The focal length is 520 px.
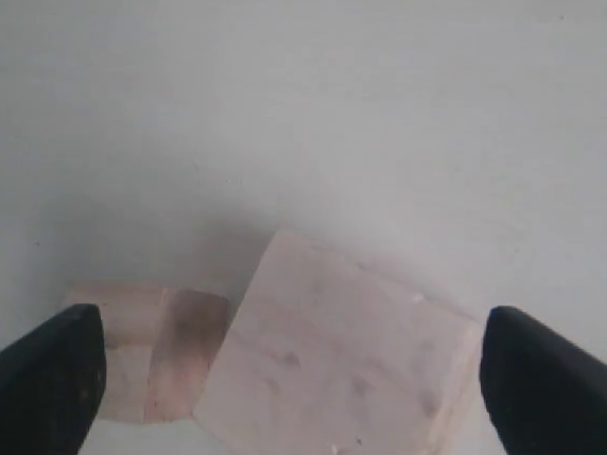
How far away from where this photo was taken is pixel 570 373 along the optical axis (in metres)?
0.090

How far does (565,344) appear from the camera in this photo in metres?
0.102

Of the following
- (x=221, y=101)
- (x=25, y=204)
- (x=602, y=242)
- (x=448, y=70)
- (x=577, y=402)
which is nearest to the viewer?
(x=577, y=402)

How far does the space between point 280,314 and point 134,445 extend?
0.166 meters

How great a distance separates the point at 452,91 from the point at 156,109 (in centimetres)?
19.8

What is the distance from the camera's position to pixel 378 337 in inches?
7.09

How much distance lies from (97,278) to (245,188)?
4.74 inches

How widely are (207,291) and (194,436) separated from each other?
3.04 inches

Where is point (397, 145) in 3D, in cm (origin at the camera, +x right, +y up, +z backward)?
(5.0, 4.4, -27.8)

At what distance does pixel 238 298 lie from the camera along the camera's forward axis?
29.7cm

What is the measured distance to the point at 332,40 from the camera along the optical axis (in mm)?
310

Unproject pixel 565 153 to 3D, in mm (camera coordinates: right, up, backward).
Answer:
(120, 34, -244)

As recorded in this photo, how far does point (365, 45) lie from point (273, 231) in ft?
0.397

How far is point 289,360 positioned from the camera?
0.628 feet

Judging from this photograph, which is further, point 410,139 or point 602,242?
point 410,139

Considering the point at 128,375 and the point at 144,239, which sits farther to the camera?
the point at 144,239

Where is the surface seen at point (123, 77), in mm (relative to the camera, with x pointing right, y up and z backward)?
(-132, 110, -376)

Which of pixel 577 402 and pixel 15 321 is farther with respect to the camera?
pixel 15 321

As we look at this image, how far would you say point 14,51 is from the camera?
17.31 inches

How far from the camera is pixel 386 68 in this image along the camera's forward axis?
11.47 inches

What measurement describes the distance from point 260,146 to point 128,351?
138 mm

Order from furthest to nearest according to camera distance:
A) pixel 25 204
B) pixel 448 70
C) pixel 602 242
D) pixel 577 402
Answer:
pixel 25 204 > pixel 448 70 > pixel 602 242 > pixel 577 402

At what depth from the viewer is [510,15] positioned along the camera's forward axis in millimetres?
269
